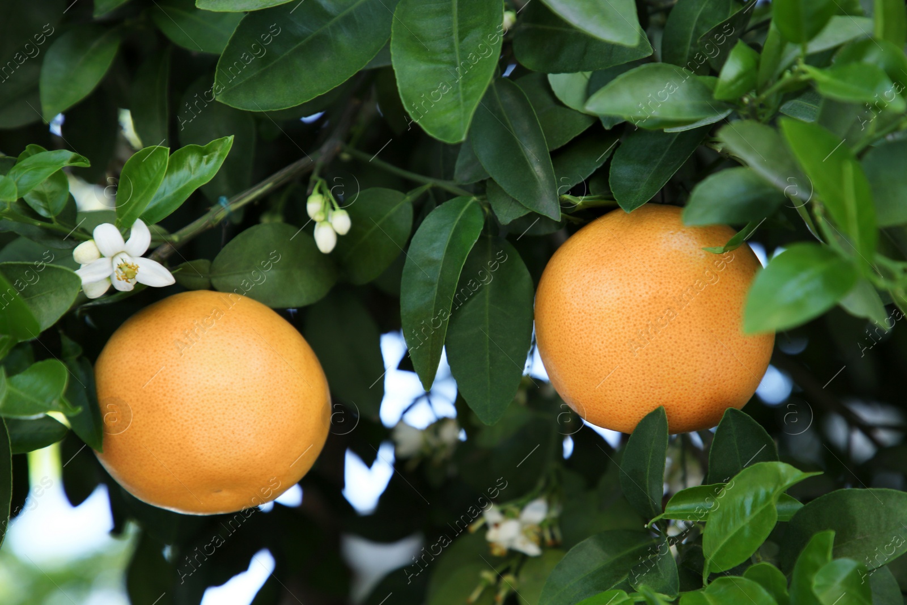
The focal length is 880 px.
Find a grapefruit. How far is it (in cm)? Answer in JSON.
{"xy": [649, 321], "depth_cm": 36.5}
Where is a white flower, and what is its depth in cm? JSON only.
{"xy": [118, 261], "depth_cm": 37.6}
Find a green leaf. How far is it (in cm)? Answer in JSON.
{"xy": [435, 280], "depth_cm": 39.8}
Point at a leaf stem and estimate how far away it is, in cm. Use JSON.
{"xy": [406, 172], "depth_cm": 45.8}
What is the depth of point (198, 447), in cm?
38.3
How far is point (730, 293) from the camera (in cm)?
37.0
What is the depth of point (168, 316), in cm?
40.0
